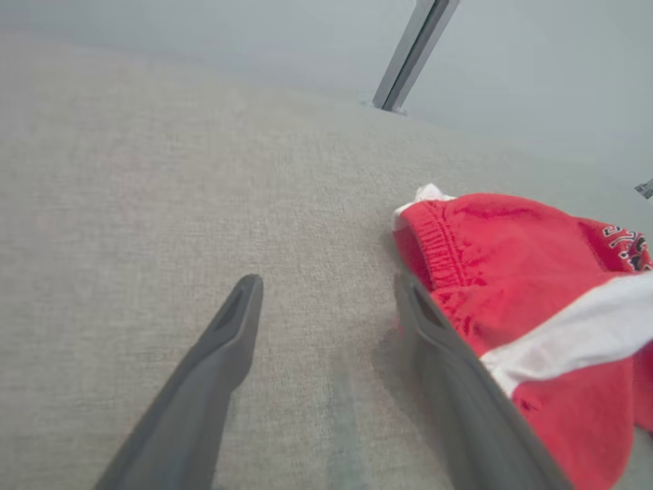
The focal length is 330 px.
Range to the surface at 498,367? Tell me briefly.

About 12.6 cm from the camera.

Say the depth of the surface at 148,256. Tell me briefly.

Somewhere near 15.5 cm.

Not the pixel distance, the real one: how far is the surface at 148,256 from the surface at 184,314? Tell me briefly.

Best guess: 3.4 cm.

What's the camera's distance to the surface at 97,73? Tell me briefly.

Looks like 23.6 cm.

